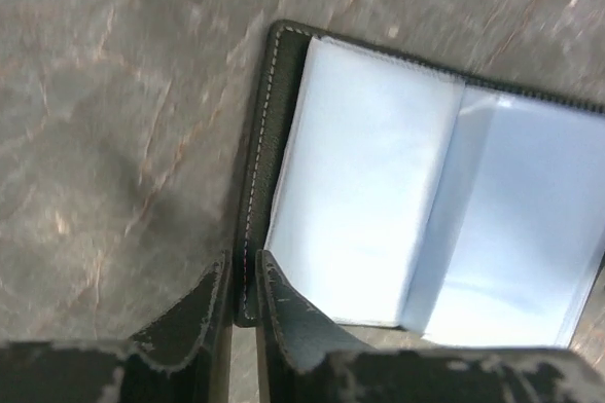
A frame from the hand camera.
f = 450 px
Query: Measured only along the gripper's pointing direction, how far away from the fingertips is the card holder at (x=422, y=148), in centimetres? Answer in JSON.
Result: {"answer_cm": 4.2}
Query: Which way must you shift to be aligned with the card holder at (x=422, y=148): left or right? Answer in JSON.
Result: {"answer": "right"}
